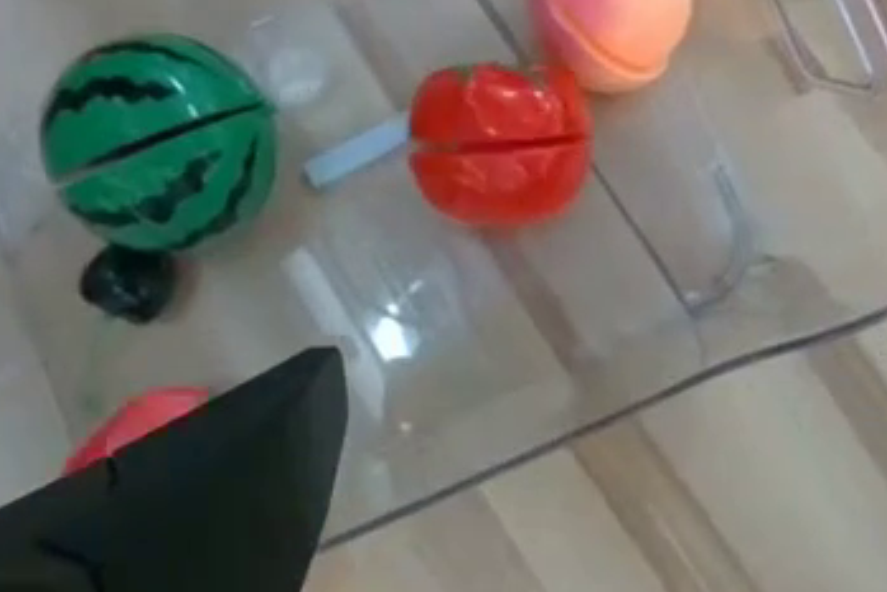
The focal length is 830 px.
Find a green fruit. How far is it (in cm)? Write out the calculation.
Pixel: (158, 115)
Endpoints: (158, 36), (158, 250)
Apparent span = 250 - 36 = 214 px
Physical span ~ 5.8 cm
Depth = focal length * physical span / apparent span = 830 * 5.8 / 214 = 22.5 cm
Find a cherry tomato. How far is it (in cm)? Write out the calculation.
Pixel: (499, 118)
Endpoints: (415, 146), (590, 146)
Apparent span = 590 - 415 = 175 px
Physical span ~ 4.9 cm
Depth = focal length * physical span / apparent span = 830 * 4.9 / 175 = 23.2 cm
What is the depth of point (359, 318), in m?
0.269
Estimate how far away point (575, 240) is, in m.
0.275
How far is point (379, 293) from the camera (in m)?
0.270
